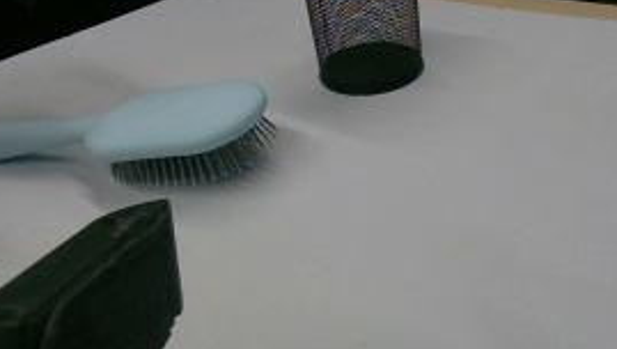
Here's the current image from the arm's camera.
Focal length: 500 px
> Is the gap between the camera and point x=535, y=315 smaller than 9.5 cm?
Nope
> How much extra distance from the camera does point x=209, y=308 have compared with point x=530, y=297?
The distance from the camera to point x=209, y=308 exceeds that to point x=530, y=297 by 3.4 cm.
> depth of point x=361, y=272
The z-distance from the camera to point x=361, y=272 is 23.2 cm.
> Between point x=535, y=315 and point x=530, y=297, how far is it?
Straight-line distance, point x=530, y=297 to point x=535, y=315: 1.0 cm.
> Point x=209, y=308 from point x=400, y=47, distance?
Going straight from point x=209, y=308 to point x=400, y=47 covers 22.0 cm.
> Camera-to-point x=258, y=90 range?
Point x=258, y=90 sits 30.2 cm from the camera.
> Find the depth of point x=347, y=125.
The camera is separated from point x=347, y=125 by 33.9 cm.
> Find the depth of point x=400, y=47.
From the viewpoint of this photo, point x=400, y=47 is 35.0 cm away.
